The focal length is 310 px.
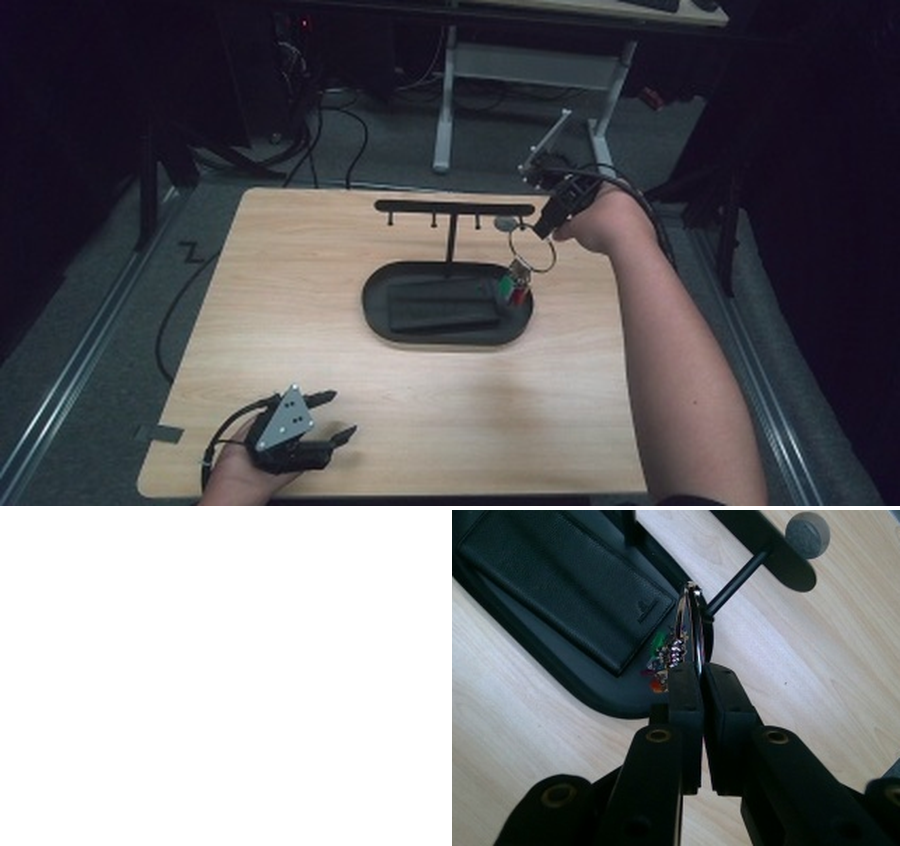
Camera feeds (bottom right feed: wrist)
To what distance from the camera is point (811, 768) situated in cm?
6.1

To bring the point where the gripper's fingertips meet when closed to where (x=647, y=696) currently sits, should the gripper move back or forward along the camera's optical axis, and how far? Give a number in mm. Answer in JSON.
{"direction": "forward", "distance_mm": 199}

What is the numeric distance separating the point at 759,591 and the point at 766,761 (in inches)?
11.34

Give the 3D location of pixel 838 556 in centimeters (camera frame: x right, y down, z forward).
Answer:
(17.7, -13.2, 33.0)

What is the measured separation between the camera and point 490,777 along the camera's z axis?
0.30 meters

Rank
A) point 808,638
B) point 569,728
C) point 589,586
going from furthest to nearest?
point 808,638
point 569,728
point 589,586

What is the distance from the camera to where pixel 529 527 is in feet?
0.91

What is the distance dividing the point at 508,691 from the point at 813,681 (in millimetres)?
318

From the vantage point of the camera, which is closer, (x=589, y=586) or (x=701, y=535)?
(x=589, y=586)

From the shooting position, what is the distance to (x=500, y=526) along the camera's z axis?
27.4 centimetres

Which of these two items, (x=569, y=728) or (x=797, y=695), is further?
(x=797, y=695)

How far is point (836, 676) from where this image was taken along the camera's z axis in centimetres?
33.5

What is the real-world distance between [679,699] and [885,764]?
364 mm

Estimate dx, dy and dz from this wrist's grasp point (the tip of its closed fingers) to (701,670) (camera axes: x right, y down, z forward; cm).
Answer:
(0.2, -0.9, 0.6)

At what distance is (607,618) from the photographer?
0.29 meters

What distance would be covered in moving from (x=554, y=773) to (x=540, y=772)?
0.045 feet

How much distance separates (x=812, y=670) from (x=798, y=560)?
0.762ft

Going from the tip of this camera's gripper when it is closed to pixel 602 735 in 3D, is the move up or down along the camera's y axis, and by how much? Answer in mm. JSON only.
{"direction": "down", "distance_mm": 53}

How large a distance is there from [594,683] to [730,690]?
9.32 inches

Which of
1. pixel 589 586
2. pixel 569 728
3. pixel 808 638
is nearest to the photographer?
pixel 589 586

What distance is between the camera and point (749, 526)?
0.432 feet

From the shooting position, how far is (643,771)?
6.1cm

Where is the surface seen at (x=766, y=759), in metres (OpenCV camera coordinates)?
(0.019, 0.017, 0.065)

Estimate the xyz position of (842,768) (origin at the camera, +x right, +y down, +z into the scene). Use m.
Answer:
(0.186, 0.101, 0.340)

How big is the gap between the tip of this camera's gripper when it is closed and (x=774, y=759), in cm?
5.1

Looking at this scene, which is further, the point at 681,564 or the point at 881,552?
the point at 881,552

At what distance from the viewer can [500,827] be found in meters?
0.30
